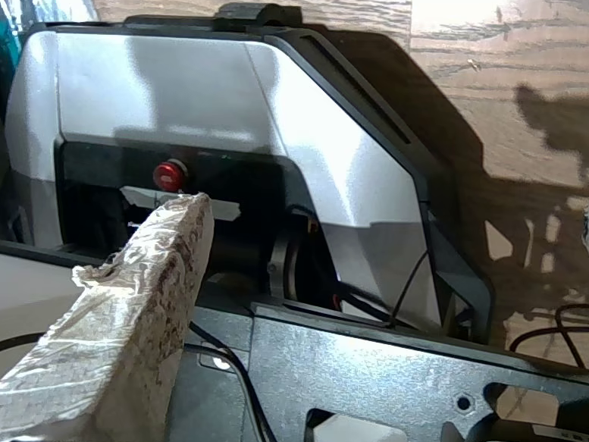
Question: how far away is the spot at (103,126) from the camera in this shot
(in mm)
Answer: I'd estimate 524 mm.

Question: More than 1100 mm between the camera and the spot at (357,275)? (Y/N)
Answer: N

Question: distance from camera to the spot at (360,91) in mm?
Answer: Roughly 440 mm.

